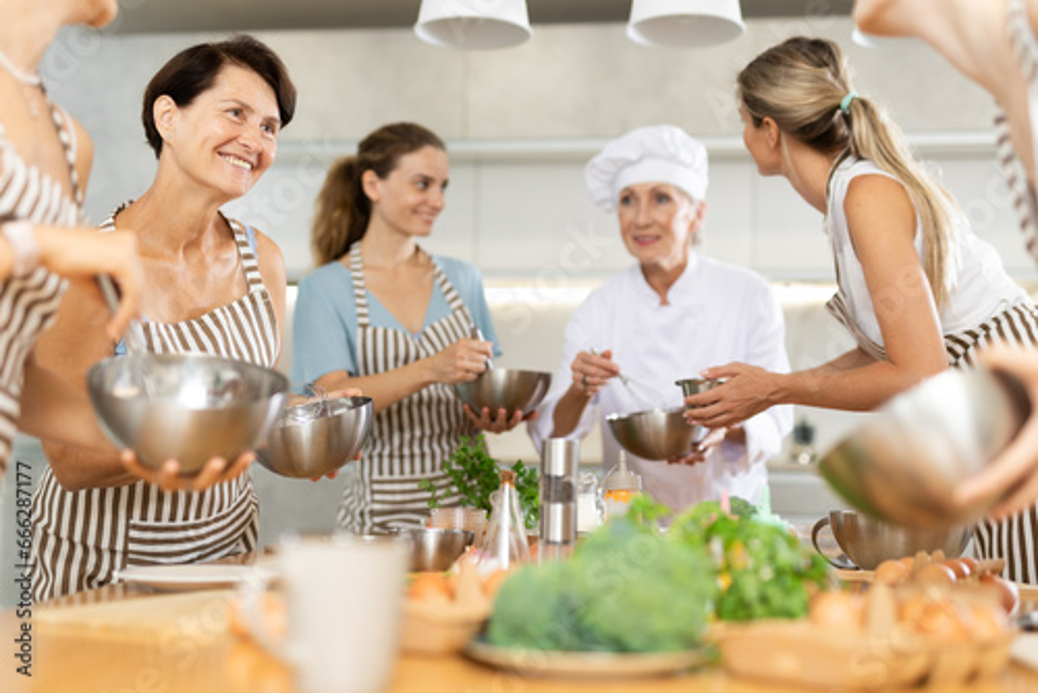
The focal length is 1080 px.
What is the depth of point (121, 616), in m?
0.993
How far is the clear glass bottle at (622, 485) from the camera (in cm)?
175.5
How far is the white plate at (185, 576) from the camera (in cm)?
115.4
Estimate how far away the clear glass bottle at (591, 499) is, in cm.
160.6
